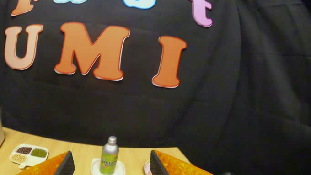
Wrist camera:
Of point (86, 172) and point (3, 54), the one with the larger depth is point (3, 54).
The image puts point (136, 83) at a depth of 75.6 cm.
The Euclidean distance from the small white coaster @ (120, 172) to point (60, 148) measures 32.5 cm.
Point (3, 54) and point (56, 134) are 67.4 cm apart.
